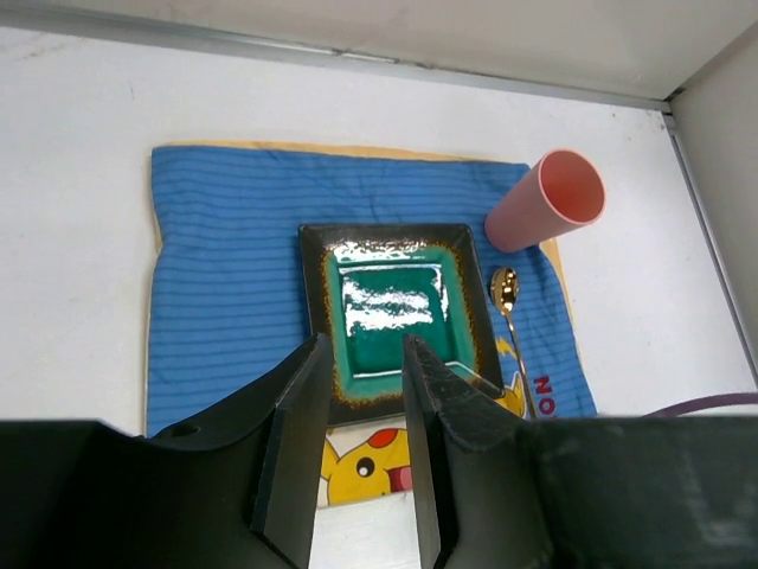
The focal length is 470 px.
Planning a pinch grasp on the pink plastic cup located at (538, 218): how wide is it, in meters? No need to be exact. Number only. 0.07
how big is the pink plastic cup located at (538, 218) lengthwise
Answer in meters. No need to be exact. Number only. 0.13
How far does the plate located at (383, 283) lie from the point of view of this shot, in meters? No need to be exact. Number only. 0.51
What's the distance from my viewpoint to the small gold spoon located at (503, 287), in meters? No need to be exact. Number only. 0.55
